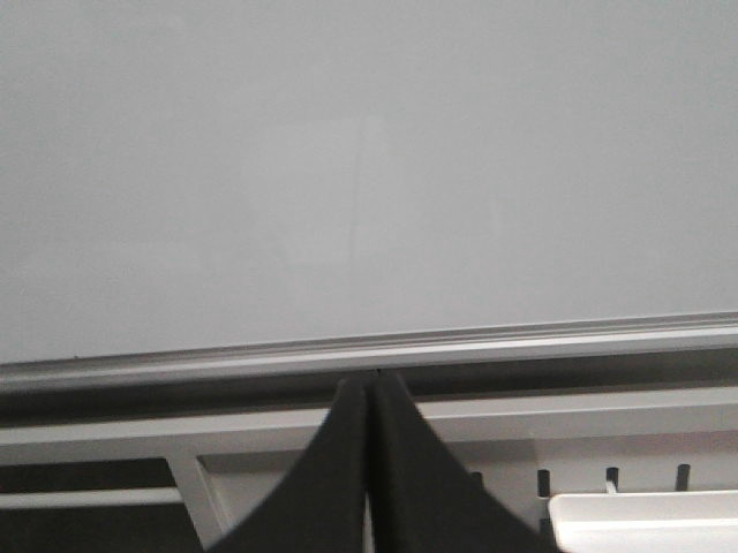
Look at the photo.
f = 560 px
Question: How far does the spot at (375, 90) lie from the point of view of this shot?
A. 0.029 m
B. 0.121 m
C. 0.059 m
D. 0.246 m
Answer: D

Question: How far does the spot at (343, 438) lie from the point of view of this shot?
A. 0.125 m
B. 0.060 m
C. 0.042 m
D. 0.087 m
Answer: D

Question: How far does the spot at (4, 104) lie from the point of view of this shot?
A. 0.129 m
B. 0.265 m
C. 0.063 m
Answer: B

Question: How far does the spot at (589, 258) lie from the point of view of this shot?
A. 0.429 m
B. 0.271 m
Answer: B

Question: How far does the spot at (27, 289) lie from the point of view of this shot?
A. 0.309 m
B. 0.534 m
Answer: A

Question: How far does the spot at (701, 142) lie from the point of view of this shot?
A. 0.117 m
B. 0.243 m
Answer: B

